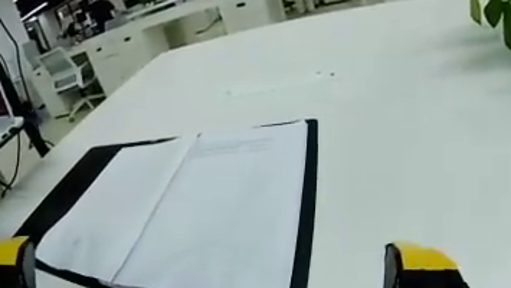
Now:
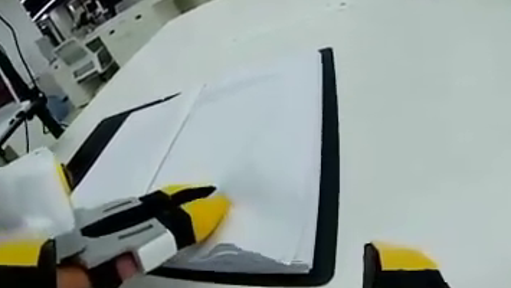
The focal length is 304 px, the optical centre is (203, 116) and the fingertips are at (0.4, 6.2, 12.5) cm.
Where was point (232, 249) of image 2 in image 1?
out of view
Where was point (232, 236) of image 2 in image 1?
[215, 279]
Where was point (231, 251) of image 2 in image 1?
out of view
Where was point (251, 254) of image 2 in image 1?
out of view
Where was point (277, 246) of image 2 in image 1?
out of view
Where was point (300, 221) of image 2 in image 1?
[278, 271]
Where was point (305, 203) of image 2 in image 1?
[283, 257]
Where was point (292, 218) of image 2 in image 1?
[271, 269]
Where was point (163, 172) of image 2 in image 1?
[156, 217]
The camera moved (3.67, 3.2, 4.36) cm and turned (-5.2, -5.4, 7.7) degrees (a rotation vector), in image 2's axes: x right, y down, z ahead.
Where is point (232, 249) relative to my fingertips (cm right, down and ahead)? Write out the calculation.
Match in image 1: out of view, so can't triangulate
Depth by eye: about 20.8 cm
Right of the camera: about 2.2 cm
Down from the camera: about 9.8 cm
From the fingertips = (right, down, depth) - fingertips = (2.2, 9.8, 20.8) - (0.4, 6.2, 12.5) = (1.8, 3.6, 8.3) cm
Between the fingers? no
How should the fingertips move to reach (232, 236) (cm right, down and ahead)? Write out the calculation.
Match in image 1: (215, 279)
Lens distortion: too large to triangulate
Depth by eye: about 21.9 cm
Right of the camera: about 2.2 cm
Down from the camera: about 9.1 cm
From the fingertips = (right, down, depth) - fingertips = (2.2, 9.1, 21.9) - (0.4, 6.2, 12.5) = (1.8, 2.9, 9.4) cm
Between the fingers? no
